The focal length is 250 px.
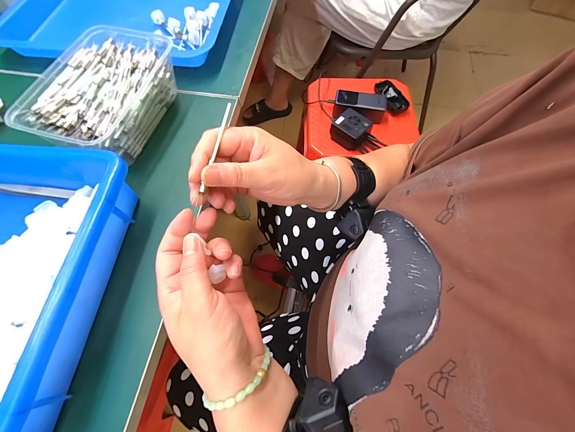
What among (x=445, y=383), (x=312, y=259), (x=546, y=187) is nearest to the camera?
(x=445, y=383)

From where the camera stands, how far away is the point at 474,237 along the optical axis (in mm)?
185

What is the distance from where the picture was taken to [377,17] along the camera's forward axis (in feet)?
2.626

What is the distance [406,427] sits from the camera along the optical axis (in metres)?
0.147

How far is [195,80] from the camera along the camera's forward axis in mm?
366

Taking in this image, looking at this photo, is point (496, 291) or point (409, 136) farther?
point (409, 136)

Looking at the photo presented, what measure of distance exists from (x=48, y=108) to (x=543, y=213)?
43.9 centimetres

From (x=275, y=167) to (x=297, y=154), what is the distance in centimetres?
3.2

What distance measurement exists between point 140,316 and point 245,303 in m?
0.097

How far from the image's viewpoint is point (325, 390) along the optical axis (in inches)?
7.72

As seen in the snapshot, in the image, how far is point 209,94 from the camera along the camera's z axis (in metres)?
0.352

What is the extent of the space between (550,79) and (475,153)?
0.061 m

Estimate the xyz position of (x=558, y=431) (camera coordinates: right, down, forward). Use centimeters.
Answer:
(11.7, 9.3, 11.0)

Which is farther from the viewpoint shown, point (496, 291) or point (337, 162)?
point (337, 162)

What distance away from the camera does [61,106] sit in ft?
0.886

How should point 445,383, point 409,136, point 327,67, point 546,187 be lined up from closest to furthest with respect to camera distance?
point 445,383, point 546,187, point 409,136, point 327,67

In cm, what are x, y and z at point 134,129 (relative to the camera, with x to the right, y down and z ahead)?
(-17.2, -9.7, 28.5)

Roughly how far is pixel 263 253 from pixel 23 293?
76.3 cm

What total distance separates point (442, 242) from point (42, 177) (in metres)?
0.397

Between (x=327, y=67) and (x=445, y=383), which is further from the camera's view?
(x=327, y=67)

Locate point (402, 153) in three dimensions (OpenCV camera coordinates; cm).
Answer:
(16.1, -8.7, 35.4)

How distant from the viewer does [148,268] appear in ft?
0.821

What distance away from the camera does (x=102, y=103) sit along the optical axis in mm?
275
